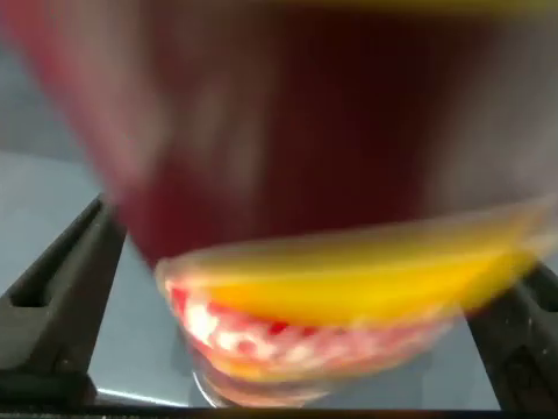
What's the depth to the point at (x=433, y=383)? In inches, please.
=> The point at (x=433, y=383) sits about 7.5 in away.
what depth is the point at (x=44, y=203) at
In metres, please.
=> It's 0.228 m away.
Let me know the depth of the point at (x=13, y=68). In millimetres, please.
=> Its depth is about 302 mm.
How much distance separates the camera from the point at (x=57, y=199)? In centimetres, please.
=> It's about 23.1 cm away.
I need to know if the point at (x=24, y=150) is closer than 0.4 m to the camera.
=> yes
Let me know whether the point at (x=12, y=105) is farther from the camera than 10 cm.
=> yes
